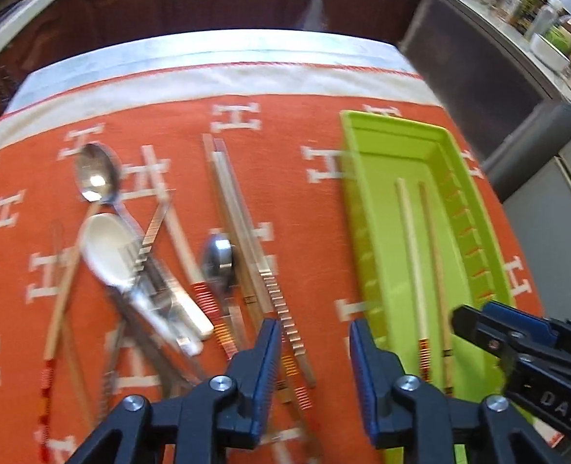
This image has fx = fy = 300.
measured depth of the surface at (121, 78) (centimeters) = 31
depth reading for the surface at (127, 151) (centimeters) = 26
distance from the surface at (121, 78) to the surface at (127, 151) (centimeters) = 15
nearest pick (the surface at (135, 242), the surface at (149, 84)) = surface at (135, 242)
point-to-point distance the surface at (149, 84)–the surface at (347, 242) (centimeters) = 30
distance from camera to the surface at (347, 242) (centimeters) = 24
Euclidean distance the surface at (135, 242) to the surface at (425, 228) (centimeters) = 25
